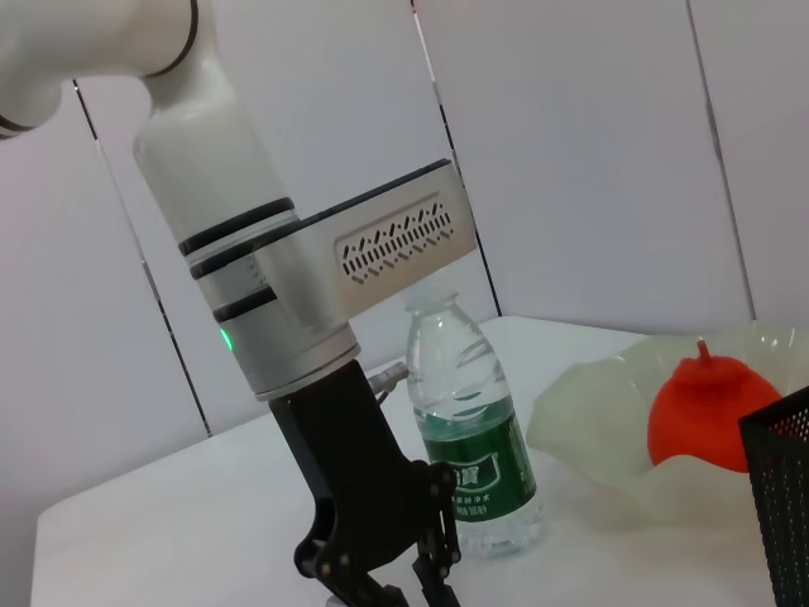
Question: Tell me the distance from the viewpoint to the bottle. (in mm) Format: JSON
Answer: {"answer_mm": 440}

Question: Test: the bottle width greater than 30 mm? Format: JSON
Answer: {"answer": true}

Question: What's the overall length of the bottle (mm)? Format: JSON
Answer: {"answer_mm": 166}

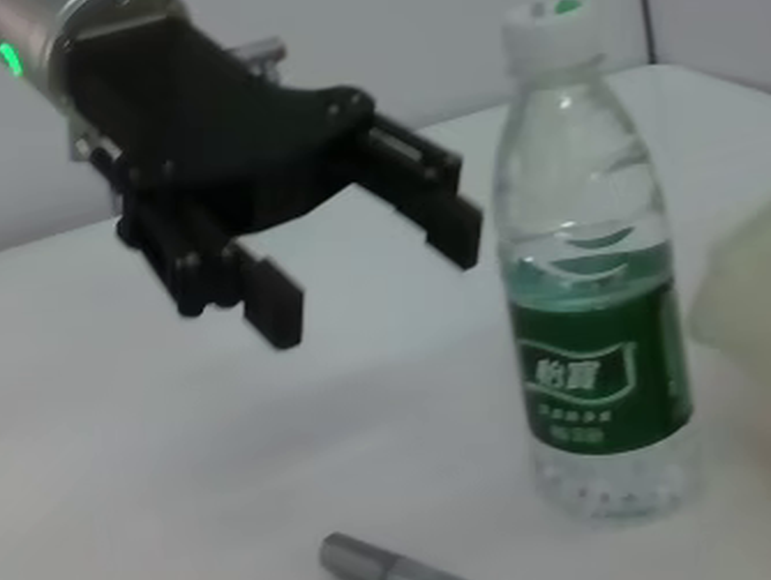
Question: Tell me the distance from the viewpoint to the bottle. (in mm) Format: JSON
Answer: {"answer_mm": 456}

